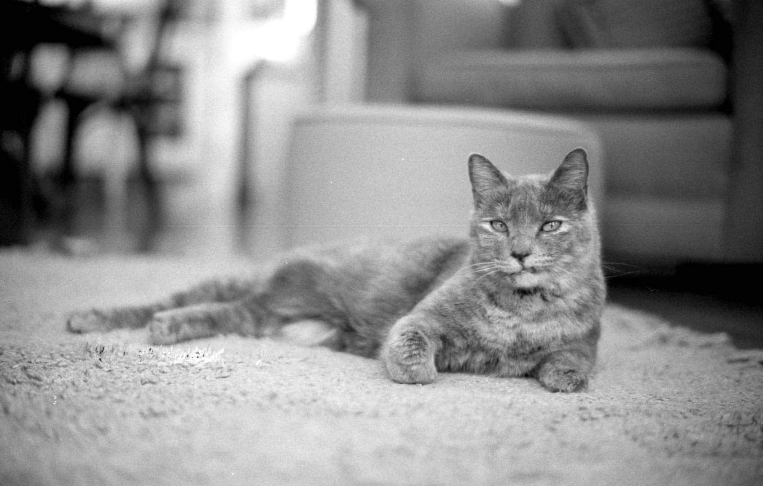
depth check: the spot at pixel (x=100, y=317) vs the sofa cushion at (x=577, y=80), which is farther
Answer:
Farther: the sofa cushion at (x=577, y=80)
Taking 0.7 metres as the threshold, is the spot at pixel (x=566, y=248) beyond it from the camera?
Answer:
yes
